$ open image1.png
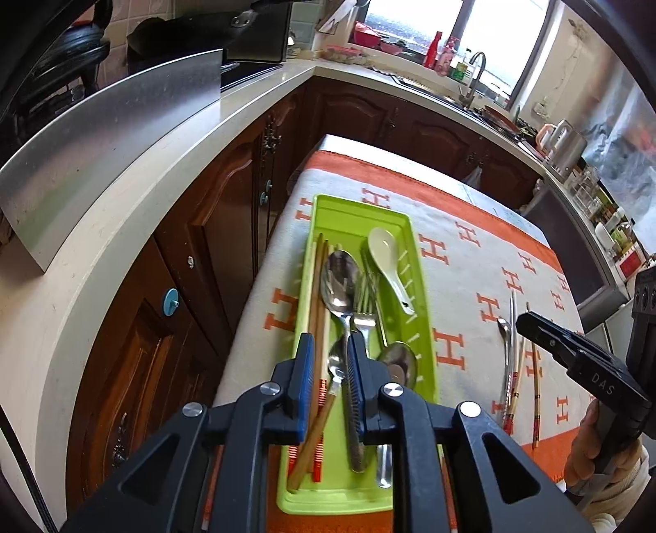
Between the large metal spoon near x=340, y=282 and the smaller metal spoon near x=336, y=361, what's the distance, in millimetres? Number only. 73
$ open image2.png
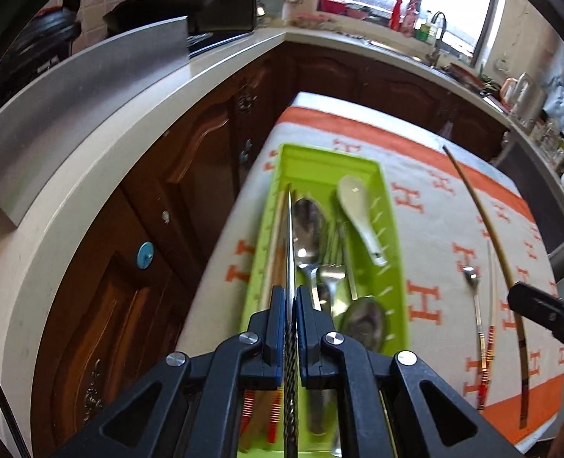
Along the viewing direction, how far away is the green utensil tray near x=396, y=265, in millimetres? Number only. 174
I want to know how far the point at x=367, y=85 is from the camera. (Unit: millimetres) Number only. 743
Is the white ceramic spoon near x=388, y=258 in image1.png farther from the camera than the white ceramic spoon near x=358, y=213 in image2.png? yep
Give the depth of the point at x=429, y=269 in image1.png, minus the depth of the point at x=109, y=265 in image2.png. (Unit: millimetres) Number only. 108
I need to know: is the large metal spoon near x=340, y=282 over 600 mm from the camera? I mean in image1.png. nope
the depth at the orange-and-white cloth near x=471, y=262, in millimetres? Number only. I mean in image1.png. 344
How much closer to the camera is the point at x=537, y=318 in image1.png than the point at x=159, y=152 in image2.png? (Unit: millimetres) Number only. 108
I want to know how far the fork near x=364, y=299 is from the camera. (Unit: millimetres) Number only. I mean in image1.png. 243
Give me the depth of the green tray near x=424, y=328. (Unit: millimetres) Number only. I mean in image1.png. 212
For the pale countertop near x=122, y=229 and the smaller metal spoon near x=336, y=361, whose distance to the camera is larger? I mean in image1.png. smaller metal spoon
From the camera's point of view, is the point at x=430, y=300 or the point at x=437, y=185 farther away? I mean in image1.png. point at x=437, y=185
